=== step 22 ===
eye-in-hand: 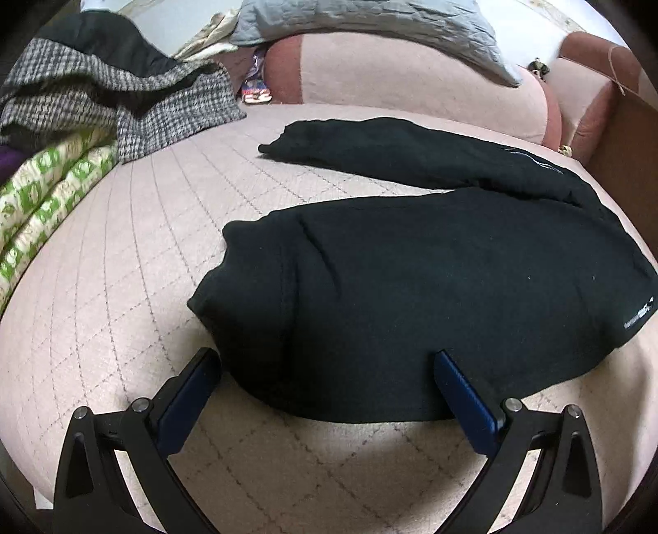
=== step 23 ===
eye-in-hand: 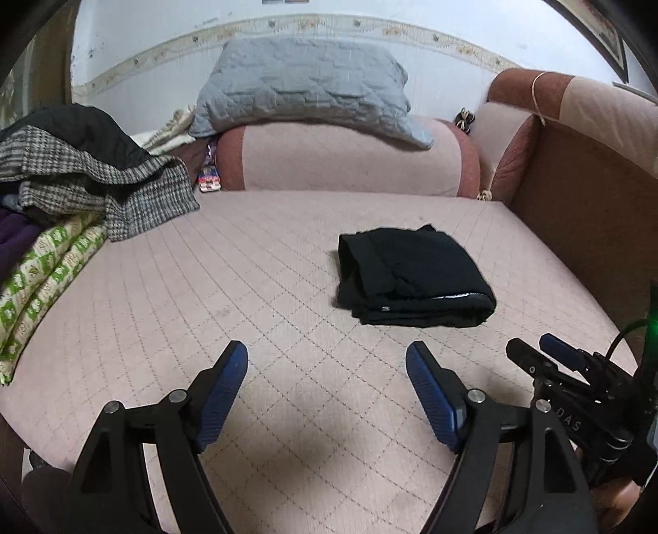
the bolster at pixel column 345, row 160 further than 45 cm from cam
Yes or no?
Yes.
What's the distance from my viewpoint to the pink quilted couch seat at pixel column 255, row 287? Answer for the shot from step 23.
Around 33.5 cm.
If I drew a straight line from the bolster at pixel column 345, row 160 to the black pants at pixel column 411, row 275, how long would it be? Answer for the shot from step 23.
Around 44.7 cm.
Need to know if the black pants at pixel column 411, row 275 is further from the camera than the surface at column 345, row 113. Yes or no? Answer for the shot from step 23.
No.
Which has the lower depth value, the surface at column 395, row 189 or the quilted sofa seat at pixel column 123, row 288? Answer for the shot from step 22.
The quilted sofa seat at pixel column 123, row 288.
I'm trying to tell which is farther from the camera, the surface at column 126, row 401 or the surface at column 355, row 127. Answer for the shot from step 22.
The surface at column 355, row 127.
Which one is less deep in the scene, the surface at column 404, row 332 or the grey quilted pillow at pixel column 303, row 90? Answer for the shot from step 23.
The surface at column 404, row 332.
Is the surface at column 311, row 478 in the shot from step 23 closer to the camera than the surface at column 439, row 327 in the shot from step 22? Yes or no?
No.
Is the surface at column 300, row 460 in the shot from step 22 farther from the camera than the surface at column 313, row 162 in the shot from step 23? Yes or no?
No.
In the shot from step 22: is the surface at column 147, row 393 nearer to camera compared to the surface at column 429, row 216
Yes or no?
Yes.
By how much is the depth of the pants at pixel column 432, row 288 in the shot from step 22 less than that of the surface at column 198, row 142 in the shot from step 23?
44.4 cm.
